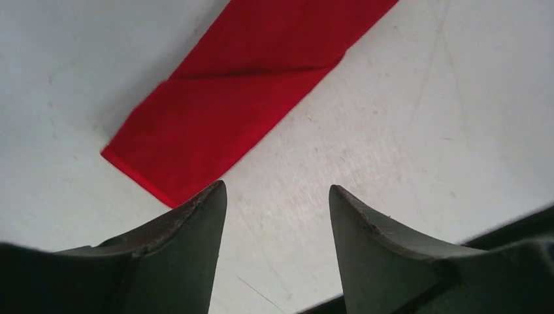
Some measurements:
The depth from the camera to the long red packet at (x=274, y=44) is 21.9 cm.
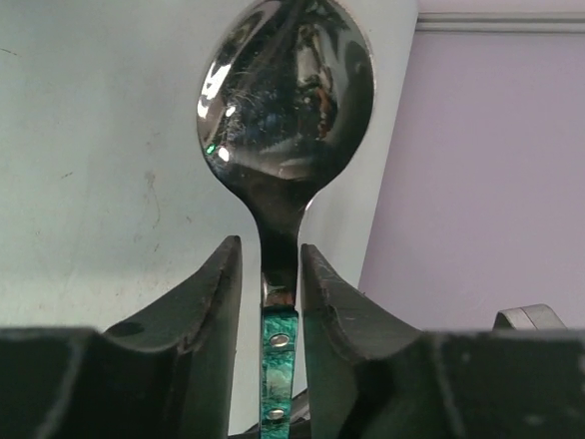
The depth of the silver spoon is 13.2 cm.
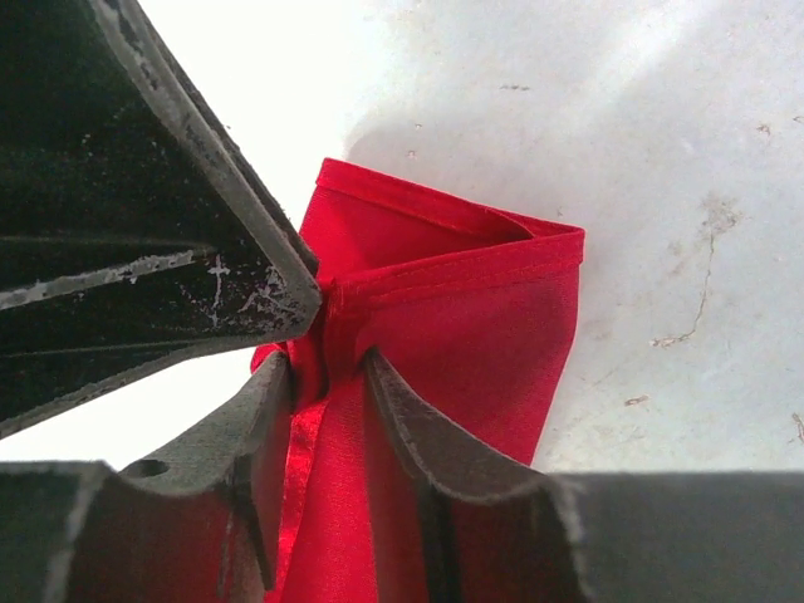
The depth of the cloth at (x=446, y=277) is 13.2 cm.
